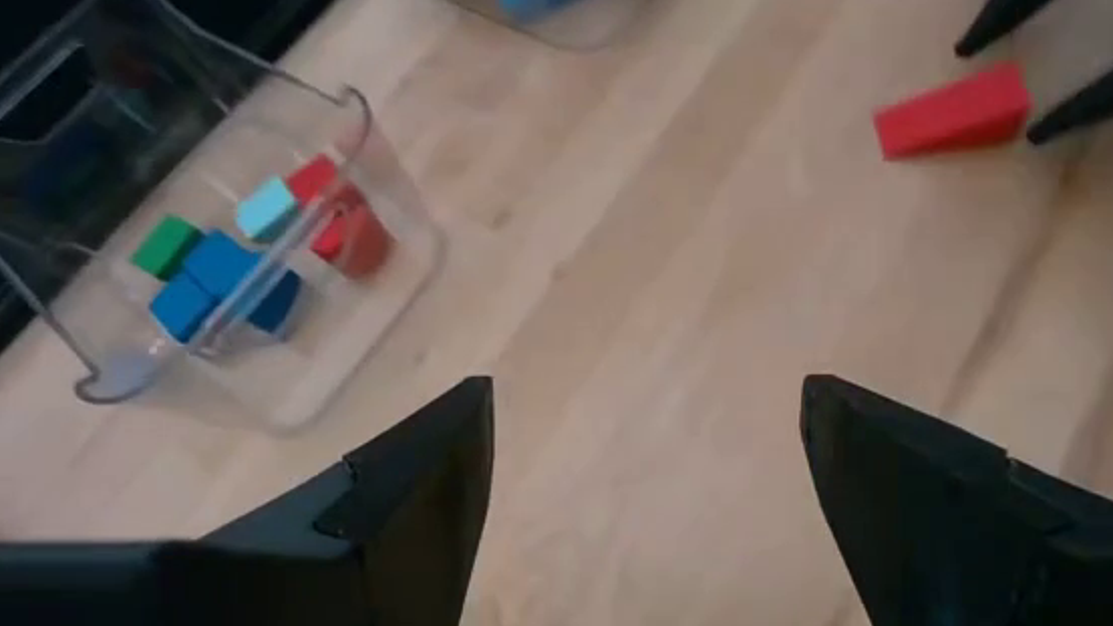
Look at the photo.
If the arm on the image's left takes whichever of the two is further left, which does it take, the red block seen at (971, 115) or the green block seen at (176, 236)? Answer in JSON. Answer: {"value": "the green block"}
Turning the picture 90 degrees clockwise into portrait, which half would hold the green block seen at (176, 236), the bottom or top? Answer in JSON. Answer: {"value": "top"}
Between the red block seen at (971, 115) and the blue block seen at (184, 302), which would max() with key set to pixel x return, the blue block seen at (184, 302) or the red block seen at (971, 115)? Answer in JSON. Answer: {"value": "the red block"}
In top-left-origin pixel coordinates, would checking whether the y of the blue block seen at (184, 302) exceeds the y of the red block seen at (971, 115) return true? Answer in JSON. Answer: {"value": "yes"}
